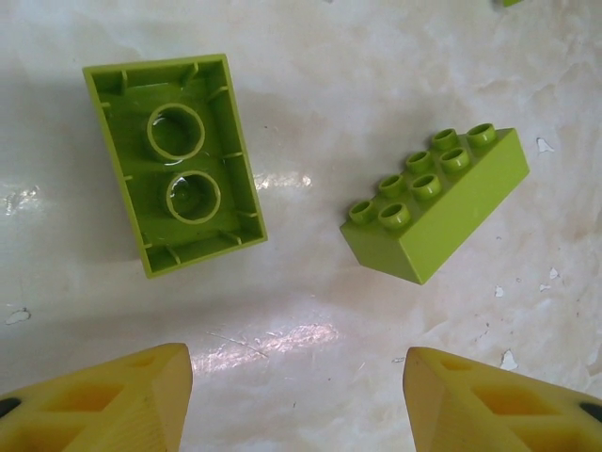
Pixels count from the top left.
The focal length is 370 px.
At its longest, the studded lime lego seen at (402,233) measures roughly 66 mm.
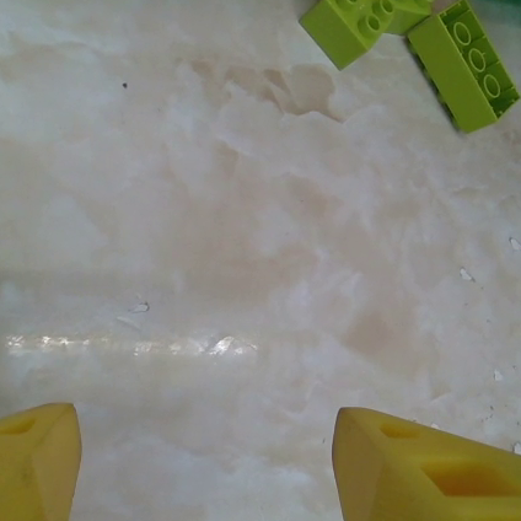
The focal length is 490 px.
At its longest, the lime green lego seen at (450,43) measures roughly 63 mm.
